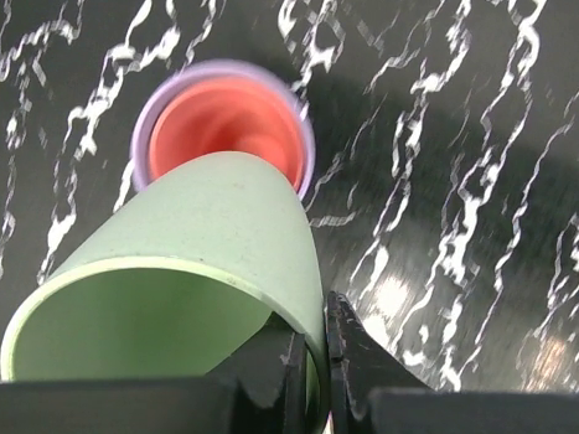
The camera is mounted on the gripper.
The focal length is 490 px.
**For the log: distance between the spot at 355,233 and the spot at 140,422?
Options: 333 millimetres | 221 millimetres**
333 millimetres

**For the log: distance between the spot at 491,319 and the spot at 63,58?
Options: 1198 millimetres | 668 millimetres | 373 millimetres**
373 millimetres

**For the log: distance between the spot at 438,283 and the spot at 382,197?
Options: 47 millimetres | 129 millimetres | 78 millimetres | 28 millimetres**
78 millimetres

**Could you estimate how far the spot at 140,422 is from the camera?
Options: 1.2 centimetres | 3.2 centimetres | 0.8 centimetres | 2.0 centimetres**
3.2 centimetres

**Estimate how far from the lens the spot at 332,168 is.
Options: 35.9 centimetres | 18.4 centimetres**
35.9 centimetres

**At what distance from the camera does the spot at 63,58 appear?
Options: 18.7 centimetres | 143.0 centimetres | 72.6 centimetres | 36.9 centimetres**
36.9 centimetres

